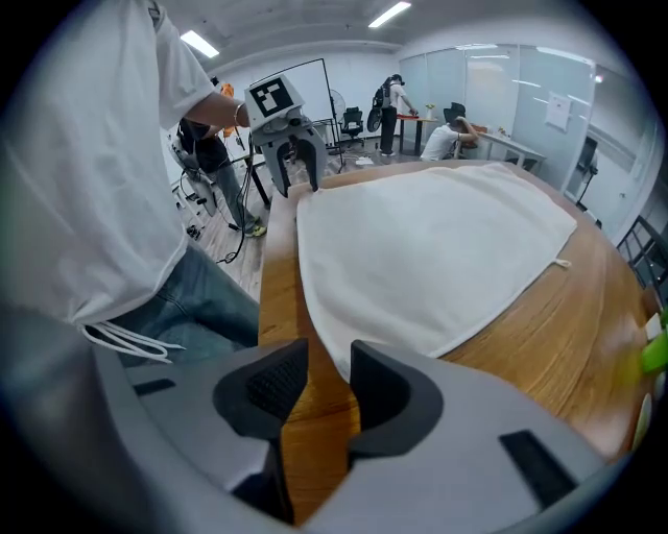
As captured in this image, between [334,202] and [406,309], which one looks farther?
[334,202]

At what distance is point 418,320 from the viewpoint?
0.406ft

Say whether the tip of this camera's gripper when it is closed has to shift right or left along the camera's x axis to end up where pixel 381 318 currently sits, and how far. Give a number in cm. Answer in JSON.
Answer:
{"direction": "right", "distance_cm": 5.2}

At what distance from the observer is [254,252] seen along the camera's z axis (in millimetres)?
1481

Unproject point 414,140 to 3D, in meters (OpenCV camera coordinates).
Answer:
(2.036, -3.010, 2.986)

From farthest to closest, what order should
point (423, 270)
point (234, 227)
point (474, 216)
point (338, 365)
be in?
point (234, 227), point (474, 216), point (423, 270), point (338, 365)

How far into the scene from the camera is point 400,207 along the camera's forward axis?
0.23m

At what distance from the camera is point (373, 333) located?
12.7 cm

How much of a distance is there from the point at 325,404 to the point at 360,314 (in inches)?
3.20

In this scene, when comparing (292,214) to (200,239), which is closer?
(292,214)

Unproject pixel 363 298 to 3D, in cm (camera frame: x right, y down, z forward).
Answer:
(3.1, 3.4, 14.9)

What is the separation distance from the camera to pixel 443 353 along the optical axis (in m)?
0.10

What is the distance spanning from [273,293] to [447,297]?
0.18m

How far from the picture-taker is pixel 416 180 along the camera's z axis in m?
0.29

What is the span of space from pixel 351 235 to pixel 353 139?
4.97 m

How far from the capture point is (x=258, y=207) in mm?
2092

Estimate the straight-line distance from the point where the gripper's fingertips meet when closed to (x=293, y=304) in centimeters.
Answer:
6.4

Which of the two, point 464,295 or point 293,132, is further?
point 293,132

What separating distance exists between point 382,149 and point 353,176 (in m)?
3.45

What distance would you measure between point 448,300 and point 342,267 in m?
0.12

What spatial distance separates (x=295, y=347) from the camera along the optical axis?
0.307 feet

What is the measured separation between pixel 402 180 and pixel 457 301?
0.27 m

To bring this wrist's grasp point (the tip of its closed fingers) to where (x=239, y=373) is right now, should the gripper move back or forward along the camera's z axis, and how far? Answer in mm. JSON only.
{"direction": "back", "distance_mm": 49}

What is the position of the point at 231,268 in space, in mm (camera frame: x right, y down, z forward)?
(-992, 51, 1405)

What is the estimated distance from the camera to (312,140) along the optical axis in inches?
9.29

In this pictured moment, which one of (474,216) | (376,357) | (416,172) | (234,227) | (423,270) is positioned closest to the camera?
(376,357)

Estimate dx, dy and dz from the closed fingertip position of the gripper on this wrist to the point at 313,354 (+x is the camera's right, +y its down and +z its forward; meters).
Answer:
(-0.008, 0.026, 0.019)
